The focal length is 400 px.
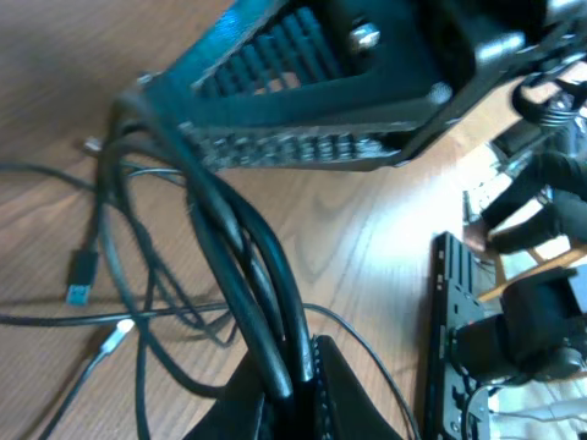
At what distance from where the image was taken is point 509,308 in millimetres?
385

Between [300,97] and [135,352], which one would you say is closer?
[300,97]

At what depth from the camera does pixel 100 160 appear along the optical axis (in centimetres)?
34.4

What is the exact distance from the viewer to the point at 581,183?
1.673 metres

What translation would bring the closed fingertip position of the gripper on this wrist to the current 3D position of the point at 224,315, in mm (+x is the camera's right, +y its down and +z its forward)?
(-58, 47, 241)

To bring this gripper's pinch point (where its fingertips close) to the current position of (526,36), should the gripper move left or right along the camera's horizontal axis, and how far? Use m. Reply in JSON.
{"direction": "right", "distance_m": 0.055}

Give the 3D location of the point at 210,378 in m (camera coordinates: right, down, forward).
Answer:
(-0.063, 0.121, 0.303)

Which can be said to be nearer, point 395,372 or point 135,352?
point 135,352

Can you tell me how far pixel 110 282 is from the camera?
0.972 ft

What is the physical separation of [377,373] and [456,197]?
17.41 inches

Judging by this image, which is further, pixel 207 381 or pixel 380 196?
pixel 380 196

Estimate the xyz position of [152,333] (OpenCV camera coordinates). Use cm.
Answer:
(-10.5, 8.4, 29.5)

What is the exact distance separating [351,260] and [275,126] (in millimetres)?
379

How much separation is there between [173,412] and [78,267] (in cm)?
12.4

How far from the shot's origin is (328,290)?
0.420 metres

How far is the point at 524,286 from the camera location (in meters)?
0.373

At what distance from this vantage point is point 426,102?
10.0 cm

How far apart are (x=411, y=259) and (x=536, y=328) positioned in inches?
8.02

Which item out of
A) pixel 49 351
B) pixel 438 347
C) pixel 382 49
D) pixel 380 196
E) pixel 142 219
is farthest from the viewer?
pixel 380 196

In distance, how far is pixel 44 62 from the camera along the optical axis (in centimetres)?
36.4

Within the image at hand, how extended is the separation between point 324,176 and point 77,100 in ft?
0.961

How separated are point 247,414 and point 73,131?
1.165 ft

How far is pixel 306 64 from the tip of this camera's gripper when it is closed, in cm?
8.0

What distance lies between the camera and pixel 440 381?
0.407 m

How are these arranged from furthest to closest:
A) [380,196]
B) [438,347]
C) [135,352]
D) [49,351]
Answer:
[380,196]
[438,347]
[135,352]
[49,351]

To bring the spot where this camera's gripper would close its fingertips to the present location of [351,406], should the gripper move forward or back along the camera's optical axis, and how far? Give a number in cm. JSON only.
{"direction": "back", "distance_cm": 3.1}

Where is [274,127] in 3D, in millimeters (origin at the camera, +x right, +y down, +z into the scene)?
(-5, -24, 103)
